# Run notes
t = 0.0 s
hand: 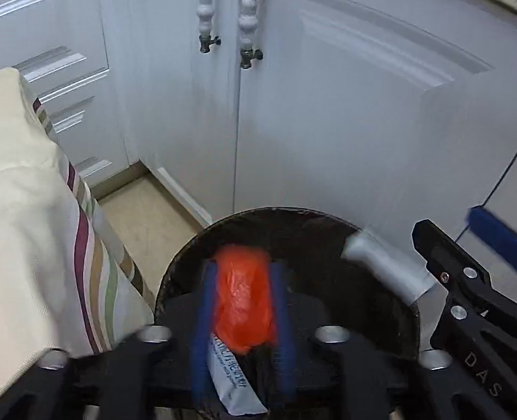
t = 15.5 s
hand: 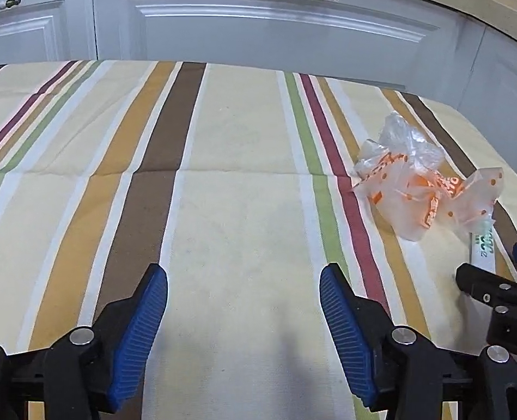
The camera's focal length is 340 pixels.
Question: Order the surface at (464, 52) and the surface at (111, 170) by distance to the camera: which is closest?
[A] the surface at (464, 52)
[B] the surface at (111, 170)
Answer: B

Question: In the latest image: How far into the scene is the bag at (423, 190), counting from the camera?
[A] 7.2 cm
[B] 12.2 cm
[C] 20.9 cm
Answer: C

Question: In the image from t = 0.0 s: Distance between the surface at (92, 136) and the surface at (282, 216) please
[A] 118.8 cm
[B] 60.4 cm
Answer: B

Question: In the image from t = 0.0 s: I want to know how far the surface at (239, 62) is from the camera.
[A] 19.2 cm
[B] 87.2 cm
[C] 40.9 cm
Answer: C

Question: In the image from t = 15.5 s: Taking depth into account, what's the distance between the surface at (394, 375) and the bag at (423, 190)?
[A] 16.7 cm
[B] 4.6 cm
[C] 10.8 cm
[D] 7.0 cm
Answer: A

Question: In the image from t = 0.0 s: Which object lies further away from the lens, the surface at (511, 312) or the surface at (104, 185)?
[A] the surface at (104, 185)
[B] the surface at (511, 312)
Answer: A

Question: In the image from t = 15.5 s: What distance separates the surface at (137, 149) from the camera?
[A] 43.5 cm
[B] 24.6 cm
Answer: B

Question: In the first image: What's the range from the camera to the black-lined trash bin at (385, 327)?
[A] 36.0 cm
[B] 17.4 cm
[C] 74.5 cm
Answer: A

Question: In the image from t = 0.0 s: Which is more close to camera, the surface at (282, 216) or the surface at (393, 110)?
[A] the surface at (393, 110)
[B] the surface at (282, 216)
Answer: A

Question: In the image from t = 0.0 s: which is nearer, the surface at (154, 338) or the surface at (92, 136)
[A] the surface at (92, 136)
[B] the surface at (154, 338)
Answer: B

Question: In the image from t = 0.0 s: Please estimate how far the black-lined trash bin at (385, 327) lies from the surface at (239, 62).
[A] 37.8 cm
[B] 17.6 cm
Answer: A

